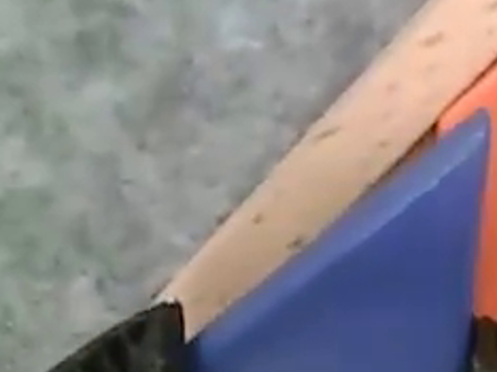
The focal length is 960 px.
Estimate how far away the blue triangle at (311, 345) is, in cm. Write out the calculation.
Actual size ~ 3.3 cm
Edge pixels: (203, 333), (465, 364)
Size in the image = sqrt((465 - 203)**2 + (364 - 333)**2) = 264 px
Depth = focal length * actual size / size in the image = 960 * 3.3 / 264 = 12.0 cm
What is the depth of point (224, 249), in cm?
12.8
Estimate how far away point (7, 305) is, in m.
0.139
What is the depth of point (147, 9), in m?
0.129
